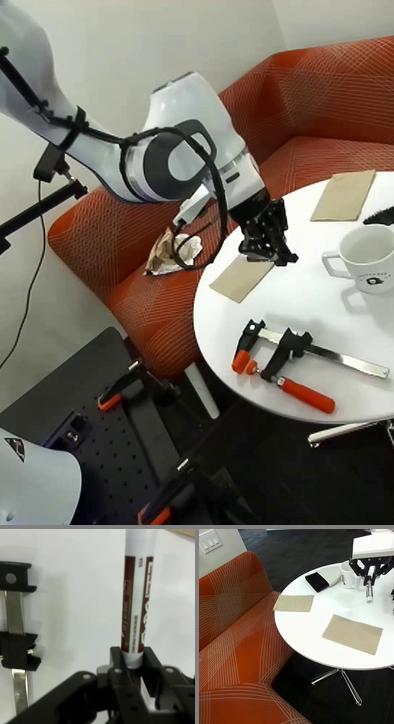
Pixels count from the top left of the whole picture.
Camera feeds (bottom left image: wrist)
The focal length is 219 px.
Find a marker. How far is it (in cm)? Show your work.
Position in the image: (137, 603)
Endpoints: (123, 598), (149, 599)
Apparent size = √((149 - 123)² + (599 - 598)²) = 26 px
Actual size ≈ 1.5 cm
Depth = focal length × actual size / apparent size = 219 × 1.5 / 26 = 12.6 cm
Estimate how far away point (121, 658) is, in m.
0.145
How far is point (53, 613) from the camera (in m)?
0.243
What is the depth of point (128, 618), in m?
0.136
